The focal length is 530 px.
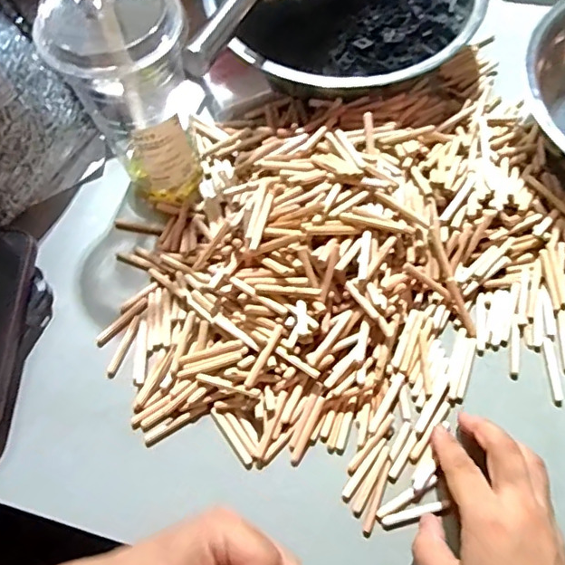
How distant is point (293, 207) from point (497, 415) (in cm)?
21.7

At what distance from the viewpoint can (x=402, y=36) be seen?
45.2 cm

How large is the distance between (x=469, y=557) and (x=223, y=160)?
37.1cm

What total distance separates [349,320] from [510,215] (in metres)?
0.17

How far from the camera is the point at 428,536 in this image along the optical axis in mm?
324

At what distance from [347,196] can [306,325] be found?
10.6 cm

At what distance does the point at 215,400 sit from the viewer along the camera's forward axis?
1.270 feet

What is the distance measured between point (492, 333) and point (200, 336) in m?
0.23

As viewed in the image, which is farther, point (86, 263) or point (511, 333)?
point (86, 263)

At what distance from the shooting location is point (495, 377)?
1.284ft

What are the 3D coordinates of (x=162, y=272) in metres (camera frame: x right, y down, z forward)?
(-0.098, -0.007, 0.441)

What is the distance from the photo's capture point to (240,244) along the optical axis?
16.06 inches

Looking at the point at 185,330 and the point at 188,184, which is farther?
the point at 188,184

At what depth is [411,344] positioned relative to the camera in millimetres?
396

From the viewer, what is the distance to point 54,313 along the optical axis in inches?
17.12

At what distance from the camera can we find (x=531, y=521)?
293 millimetres

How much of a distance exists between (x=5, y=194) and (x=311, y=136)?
0.825ft

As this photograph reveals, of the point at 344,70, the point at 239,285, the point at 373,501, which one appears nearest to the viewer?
the point at 373,501

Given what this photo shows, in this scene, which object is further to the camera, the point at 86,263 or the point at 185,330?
the point at 86,263

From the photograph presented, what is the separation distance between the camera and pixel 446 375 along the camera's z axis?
389mm

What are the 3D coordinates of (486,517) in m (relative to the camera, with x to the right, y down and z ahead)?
(0.118, 0.136, 0.293)

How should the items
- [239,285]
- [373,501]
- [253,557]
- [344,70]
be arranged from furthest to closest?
[344,70] → [239,285] → [373,501] → [253,557]

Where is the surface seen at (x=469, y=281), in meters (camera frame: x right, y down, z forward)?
(0.148, -0.001, 0.411)
